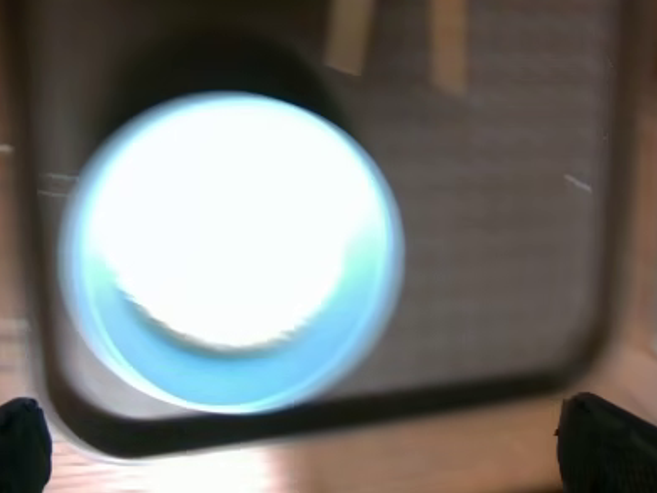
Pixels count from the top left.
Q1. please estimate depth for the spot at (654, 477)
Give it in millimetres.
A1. Close to 70 millimetres.

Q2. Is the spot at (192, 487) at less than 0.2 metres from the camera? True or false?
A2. False.

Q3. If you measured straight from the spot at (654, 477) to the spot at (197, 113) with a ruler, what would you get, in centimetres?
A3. About 20.3 centimetres, straight-line.

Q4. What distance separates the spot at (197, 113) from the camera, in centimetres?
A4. About 22.8 centimetres.

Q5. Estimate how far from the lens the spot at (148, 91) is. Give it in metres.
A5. The spot at (148, 91) sits about 0.223 metres away.

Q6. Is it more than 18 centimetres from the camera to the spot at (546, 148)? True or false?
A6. True.

